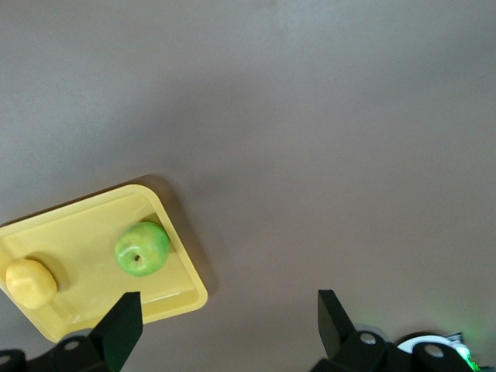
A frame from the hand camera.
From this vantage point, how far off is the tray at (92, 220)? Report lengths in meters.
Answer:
0.494 m
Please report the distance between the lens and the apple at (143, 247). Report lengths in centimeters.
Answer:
44.2 cm
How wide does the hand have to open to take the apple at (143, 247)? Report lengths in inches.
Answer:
3.2 in
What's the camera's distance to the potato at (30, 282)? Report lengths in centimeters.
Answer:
48.9 cm
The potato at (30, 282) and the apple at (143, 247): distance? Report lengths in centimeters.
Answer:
22.0 cm
